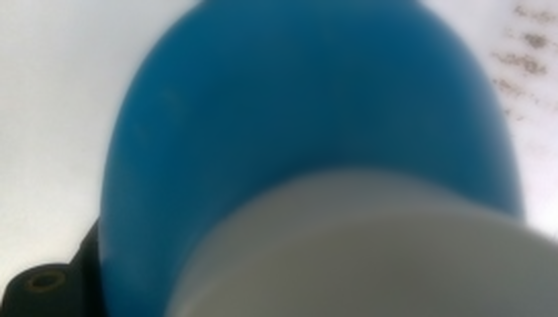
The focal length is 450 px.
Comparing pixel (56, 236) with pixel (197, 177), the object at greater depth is pixel (56, 236).
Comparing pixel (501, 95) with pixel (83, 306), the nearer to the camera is pixel (83, 306).
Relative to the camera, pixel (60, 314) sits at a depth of 2.8 inches.
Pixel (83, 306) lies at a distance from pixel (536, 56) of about 8.8 inches.
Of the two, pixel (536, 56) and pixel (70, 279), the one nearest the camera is pixel (70, 279).
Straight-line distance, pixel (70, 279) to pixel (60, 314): 0.4 inches.
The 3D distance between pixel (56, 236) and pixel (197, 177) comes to 6.3 inches.
